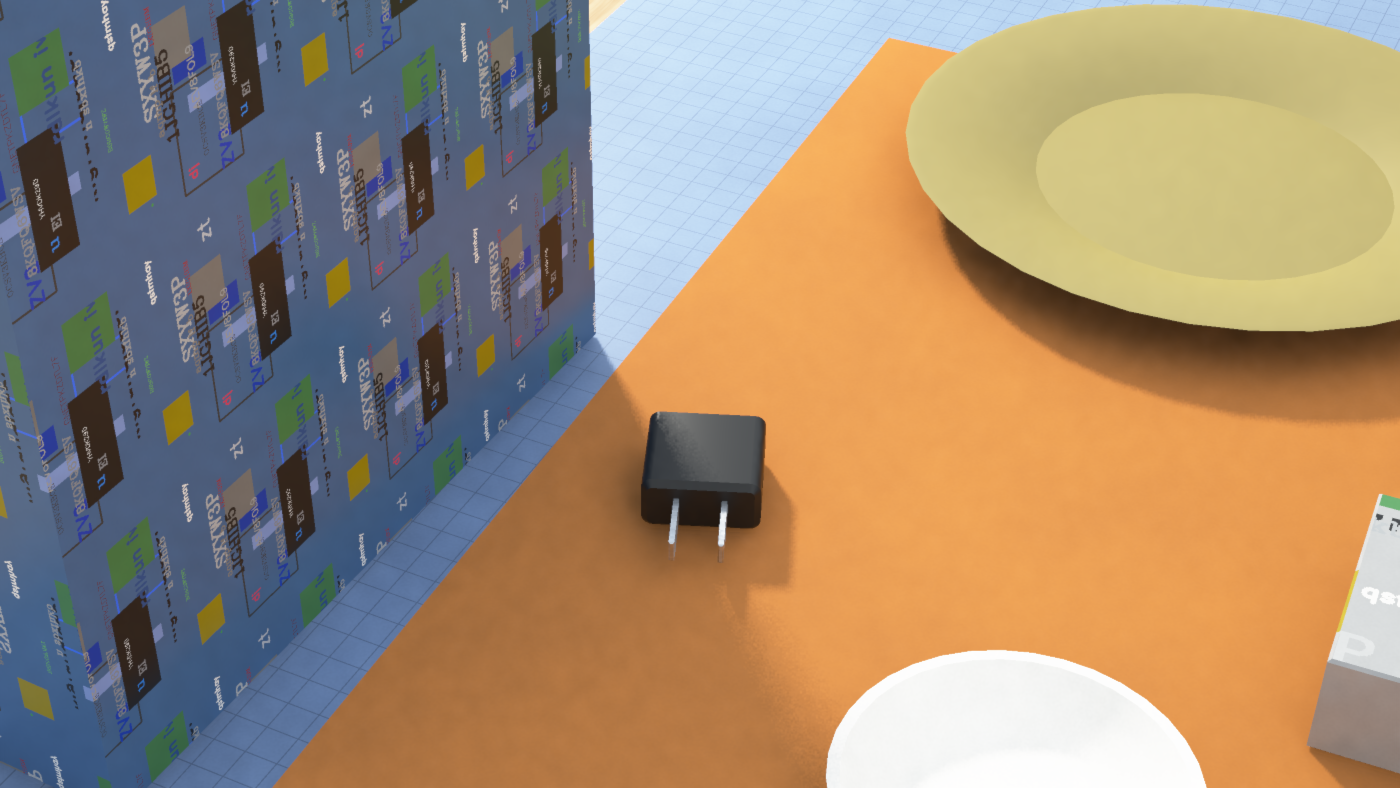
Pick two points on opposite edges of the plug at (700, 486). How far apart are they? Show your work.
True size ≈ 3.2 cm
Edge pixels: (641, 483), (762, 490)
Size in pixels = √((762 − 641)² + (490 − 483)²) = 121 px
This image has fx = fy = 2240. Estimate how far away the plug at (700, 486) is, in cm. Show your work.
Depth = focal length × true size / size in pixels = 2240 × 3.2 / 121 = 59.2 cm
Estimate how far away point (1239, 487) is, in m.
0.611
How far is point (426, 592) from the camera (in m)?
0.575
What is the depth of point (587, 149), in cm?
62.4
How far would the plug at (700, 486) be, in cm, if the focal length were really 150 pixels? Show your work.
Depth = focal length × true size / size in pixels = 150 × 3.2 / 121 = 4.0 cm
